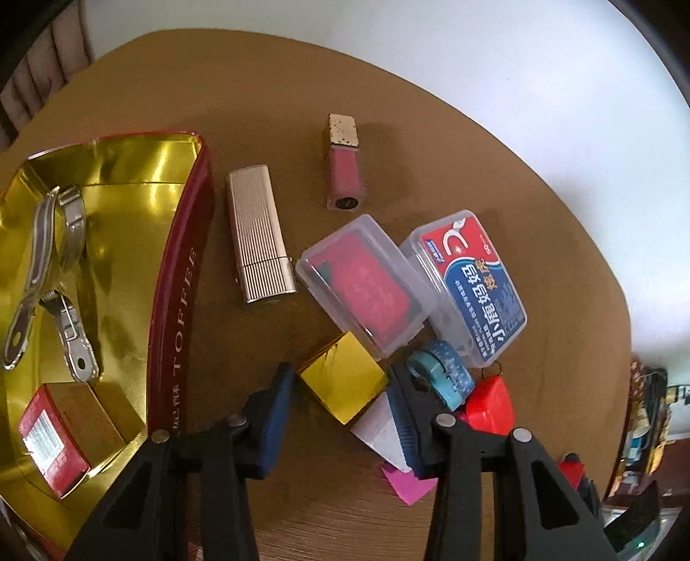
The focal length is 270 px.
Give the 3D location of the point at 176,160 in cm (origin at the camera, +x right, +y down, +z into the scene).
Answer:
(-9.3, -7.7, 11.4)

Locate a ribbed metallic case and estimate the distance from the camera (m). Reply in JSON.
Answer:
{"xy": [259, 242], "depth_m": 0.124}

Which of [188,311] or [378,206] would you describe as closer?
[188,311]

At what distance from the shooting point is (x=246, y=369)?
0.126m

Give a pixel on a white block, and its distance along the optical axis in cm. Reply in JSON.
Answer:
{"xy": [380, 425], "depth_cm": 11.3}

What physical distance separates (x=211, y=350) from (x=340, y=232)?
0.298ft

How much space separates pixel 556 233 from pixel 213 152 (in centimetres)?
36.1

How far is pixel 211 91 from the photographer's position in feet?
0.541

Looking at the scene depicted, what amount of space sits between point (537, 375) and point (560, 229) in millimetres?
200

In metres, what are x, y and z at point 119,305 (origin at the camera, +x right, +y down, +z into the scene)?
(-0.127, 0.005, 0.112)

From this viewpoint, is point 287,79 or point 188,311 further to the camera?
point 287,79

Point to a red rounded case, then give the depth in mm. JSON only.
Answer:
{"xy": [492, 406], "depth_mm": 125}

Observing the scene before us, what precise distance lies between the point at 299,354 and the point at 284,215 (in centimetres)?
8.2

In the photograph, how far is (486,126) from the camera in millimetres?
256

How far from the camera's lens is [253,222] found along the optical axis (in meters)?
0.125

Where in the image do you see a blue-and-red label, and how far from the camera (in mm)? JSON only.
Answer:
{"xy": [475, 289], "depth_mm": 132}

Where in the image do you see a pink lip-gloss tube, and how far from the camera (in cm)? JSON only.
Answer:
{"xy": [344, 173], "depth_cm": 14.9}

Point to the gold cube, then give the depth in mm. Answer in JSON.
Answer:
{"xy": [343, 383], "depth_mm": 107}

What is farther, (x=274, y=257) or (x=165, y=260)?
(x=274, y=257)

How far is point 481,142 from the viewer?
23.6cm

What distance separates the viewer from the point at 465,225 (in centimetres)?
14.2

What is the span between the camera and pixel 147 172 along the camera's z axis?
0.118m

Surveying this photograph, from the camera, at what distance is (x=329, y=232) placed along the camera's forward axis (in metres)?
0.157
